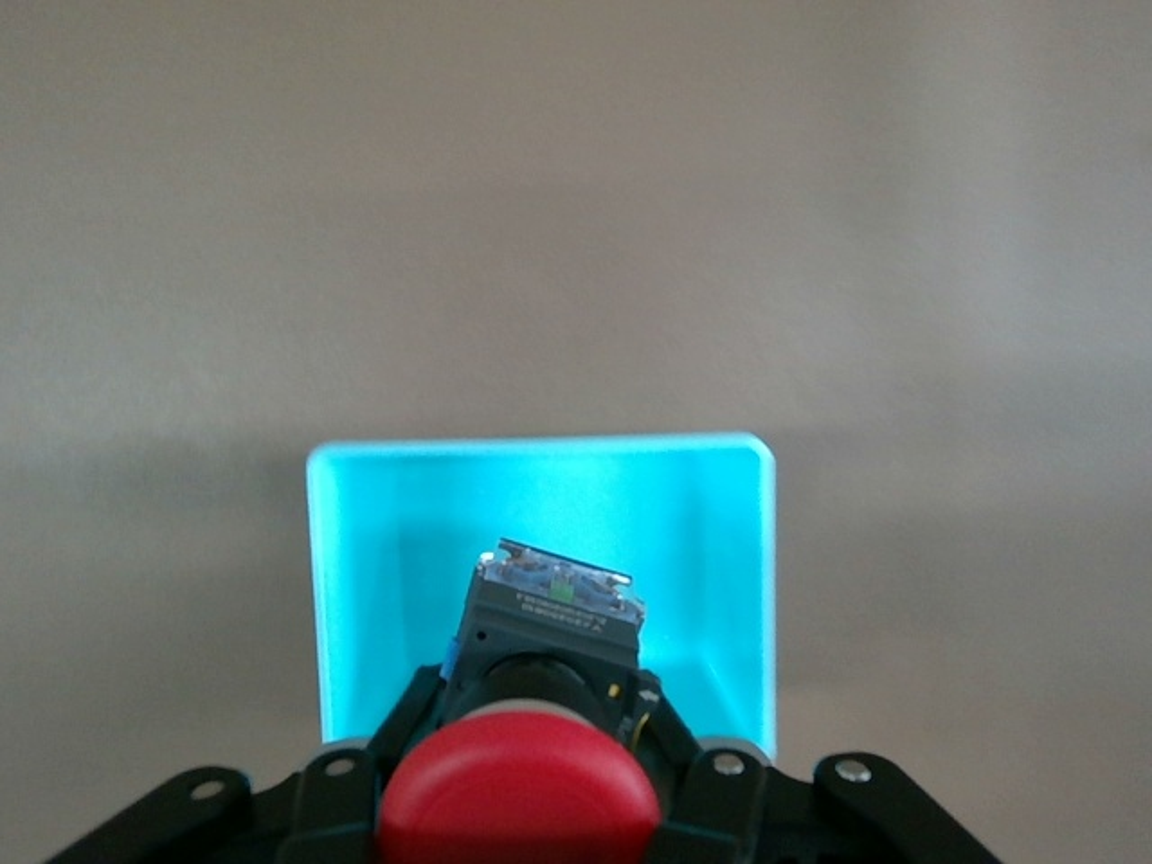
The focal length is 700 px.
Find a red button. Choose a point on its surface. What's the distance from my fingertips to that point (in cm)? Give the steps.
Where the fingertips would meet: at (537, 703), depth ≈ 16.4 cm
Red button: at (519, 801), depth ≈ 8.9 cm
Forward = object depth − fingertip depth = 8.9 − 16.4 = -7.5 cm
Right of the fingertips ≈ 0.2 cm
Down from the fingertips ≈ -1.6 cm
Straight-line distance = √(forward² + right² + down²) = √((-7.5)² + 0.2² + (-1.6)²) = 7.7 cm
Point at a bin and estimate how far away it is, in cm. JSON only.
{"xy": [540, 495], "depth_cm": 28.5}
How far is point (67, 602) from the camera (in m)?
0.28
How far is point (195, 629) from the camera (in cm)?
28.7
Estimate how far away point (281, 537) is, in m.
0.28
